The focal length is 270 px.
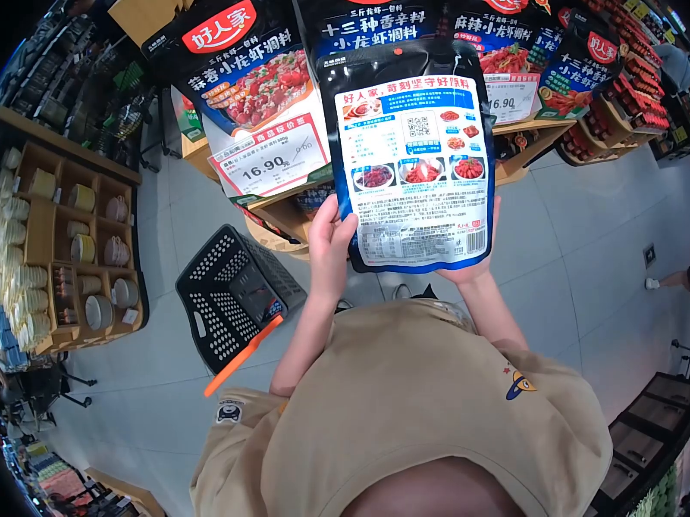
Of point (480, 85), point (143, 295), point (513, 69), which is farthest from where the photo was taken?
point (143, 295)

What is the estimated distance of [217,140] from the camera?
1.158 ft

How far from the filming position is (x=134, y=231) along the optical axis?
1714 millimetres

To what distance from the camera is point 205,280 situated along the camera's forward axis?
116.9 centimetres

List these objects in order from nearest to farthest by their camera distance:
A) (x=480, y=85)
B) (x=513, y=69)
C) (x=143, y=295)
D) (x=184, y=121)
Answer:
(x=480, y=85) < (x=513, y=69) < (x=184, y=121) < (x=143, y=295)

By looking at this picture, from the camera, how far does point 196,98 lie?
11.39 inches

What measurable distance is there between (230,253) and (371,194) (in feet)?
3.546

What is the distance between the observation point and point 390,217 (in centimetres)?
25.6

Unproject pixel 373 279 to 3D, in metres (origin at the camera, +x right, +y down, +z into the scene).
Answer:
(0.159, 0.120, 1.489)

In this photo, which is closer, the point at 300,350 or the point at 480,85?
the point at 480,85

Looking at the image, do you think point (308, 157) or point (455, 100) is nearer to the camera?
point (455, 100)

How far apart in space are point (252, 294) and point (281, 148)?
1.259 meters

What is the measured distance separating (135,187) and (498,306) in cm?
263.5

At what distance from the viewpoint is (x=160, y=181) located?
1.736m

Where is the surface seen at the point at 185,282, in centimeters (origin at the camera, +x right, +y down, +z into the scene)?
(-71.6, 10.0, 102.9)

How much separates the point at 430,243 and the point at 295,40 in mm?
336

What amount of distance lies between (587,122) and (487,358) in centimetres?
194.4

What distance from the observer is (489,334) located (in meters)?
0.335

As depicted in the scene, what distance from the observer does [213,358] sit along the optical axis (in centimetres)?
86.3

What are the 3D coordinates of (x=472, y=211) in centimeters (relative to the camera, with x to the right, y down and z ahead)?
(12.7, -4.8, 24.2)

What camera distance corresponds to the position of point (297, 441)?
0.608ft

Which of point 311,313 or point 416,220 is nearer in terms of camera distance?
point 416,220

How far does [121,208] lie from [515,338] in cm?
256.8
